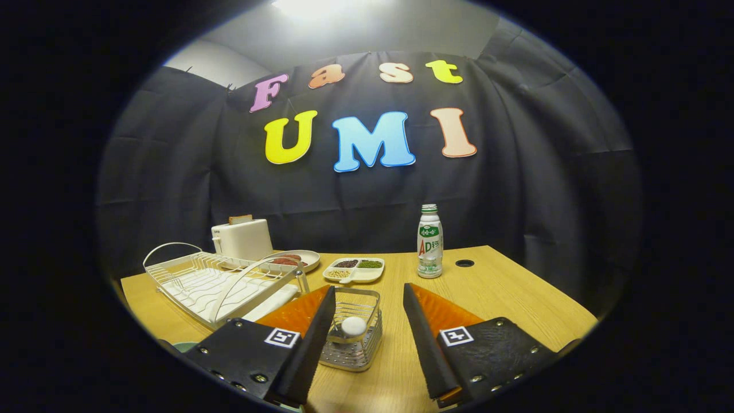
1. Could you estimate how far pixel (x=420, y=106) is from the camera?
The estimated depth of pixel (x=420, y=106) from the camera is 684 millimeters.
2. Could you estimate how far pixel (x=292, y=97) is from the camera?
The estimated depth of pixel (x=292, y=97) from the camera is 750 millimeters.
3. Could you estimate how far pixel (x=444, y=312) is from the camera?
The estimated depth of pixel (x=444, y=312) from the camera is 92 millimeters.
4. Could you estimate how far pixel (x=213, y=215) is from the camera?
The estimated depth of pixel (x=213, y=215) from the camera is 798 millimeters.
